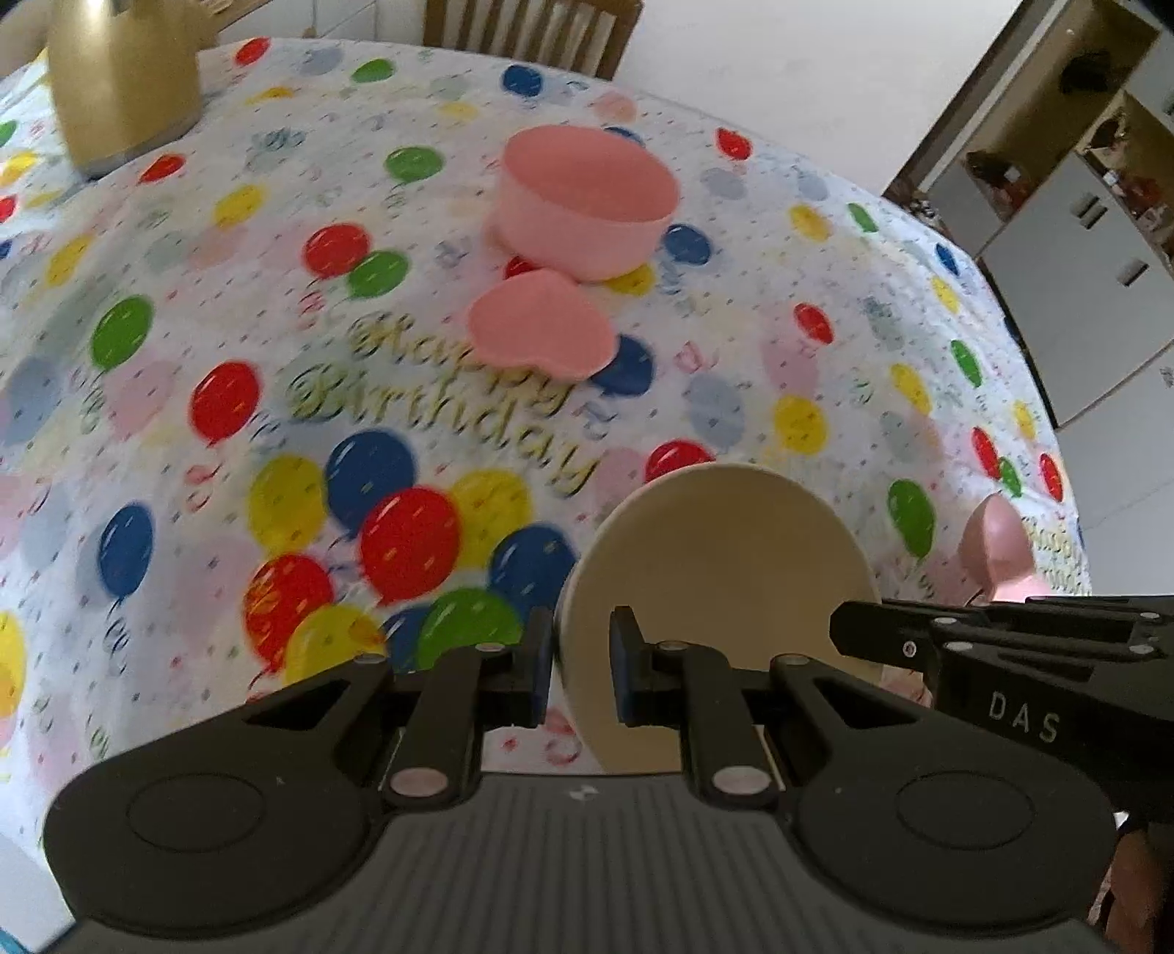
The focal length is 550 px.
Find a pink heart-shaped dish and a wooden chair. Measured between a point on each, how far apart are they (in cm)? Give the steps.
Pink heart-shaped dish: at (539, 326), depth ≈ 27.1 cm
Wooden chair: at (525, 28), depth ≈ 82.9 cm
Offset in the image plane ≈ 86.8 cm
Depth offset = 82.9 - 27.1 = 55.8 cm
Straight-line distance = √(offset in the image plane² + depth offset²) = √(86.8² + 55.8²) = 103.2 cm
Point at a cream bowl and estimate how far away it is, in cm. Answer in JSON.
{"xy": [723, 579], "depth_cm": 18.8}
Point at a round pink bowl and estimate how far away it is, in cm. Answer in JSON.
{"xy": [587, 197], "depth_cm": 32.5}
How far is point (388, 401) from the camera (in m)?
0.253
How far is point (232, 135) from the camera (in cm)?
30.4
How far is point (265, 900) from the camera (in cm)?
3.5
